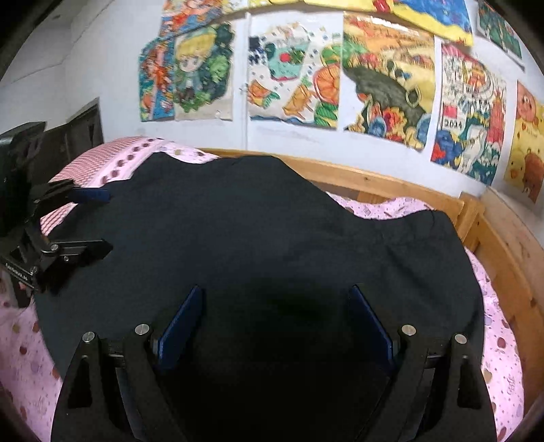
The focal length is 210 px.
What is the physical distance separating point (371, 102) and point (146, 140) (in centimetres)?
55.5

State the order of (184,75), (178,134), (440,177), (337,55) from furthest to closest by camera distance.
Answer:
(178,134) > (184,75) > (440,177) > (337,55)

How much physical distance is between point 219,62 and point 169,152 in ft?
1.235

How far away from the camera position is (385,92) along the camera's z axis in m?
0.392

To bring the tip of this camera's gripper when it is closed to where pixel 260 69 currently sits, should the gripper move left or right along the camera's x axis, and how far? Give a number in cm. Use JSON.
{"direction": "left", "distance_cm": 3.7}

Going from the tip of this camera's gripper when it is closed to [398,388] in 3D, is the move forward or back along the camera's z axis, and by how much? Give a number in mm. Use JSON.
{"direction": "back", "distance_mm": 88}

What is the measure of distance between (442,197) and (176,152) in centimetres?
65.2

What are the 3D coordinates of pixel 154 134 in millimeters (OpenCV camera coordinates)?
(-501, -404, 718)

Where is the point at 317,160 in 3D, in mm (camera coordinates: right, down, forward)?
(117, -182, 520)

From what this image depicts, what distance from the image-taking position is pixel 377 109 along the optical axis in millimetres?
429

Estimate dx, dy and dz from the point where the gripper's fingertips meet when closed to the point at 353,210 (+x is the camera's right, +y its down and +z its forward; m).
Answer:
(0.139, -0.071, 0.218)

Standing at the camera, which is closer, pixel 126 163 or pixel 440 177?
pixel 126 163

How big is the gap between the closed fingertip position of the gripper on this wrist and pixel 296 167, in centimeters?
45.7

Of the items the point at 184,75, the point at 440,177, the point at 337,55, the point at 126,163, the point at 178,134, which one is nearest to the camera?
the point at 126,163

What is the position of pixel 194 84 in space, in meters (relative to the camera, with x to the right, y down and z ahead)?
(-0.265, -0.491, 0.547)

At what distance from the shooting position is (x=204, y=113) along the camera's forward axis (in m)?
0.601

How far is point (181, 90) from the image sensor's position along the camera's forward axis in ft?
1.881

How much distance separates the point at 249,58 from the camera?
454mm

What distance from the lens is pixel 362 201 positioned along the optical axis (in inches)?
20.20

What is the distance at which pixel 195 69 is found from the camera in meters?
0.514

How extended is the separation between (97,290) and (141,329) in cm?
8.1

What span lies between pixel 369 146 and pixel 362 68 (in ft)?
0.722

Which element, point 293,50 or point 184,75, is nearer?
point 293,50

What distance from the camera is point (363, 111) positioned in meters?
0.447

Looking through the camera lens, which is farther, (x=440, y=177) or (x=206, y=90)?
(x=206, y=90)

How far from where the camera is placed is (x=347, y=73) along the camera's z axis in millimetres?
400

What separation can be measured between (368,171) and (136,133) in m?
0.975
